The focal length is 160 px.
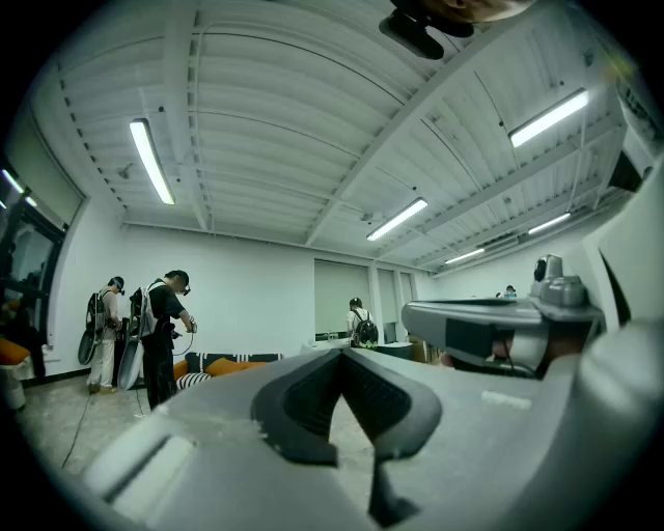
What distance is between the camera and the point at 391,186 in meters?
1.932

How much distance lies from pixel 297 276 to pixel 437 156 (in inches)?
115.46

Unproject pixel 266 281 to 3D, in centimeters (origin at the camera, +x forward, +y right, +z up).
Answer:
(269.7, -128.0, -20.5)

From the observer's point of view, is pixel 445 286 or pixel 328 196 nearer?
pixel 328 196

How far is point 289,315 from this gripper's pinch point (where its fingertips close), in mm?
2849

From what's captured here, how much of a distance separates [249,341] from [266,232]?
6.512 ft

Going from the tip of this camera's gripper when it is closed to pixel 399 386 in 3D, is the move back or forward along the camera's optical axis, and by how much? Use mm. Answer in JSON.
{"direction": "back", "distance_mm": 52}

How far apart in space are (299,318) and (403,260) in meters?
3.311

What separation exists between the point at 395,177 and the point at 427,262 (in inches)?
131.18

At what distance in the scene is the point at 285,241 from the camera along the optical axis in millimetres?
2963

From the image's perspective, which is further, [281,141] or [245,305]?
[245,305]

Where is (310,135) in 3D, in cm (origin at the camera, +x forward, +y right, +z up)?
(124.2, -25.3, 132.6)

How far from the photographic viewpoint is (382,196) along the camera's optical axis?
2.122 metres

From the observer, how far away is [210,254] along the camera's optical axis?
2325mm

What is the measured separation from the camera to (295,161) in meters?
1.524

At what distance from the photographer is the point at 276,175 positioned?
1690 mm

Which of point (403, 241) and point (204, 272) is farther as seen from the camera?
point (403, 241)

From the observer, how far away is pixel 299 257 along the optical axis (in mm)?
3157

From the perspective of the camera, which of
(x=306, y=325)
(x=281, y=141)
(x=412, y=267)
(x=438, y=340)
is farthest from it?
(x=412, y=267)

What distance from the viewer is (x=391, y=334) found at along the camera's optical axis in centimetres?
390.0

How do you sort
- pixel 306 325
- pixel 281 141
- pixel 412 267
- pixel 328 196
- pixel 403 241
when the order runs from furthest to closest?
pixel 412 267 > pixel 403 241 > pixel 306 325 > pixel 328 196 > pixel 281 141

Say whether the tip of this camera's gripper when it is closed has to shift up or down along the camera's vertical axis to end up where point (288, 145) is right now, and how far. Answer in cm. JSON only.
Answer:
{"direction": "up", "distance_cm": 134.8}

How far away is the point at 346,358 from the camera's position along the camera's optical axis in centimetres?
9.8

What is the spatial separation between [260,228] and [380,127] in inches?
100.10

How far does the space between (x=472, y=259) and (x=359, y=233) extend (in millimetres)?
3799

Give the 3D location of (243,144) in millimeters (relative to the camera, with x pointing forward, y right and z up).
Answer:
(1222, -968, 1309)

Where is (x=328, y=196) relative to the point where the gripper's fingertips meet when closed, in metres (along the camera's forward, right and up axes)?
(1.810, -0.114, 1.017)
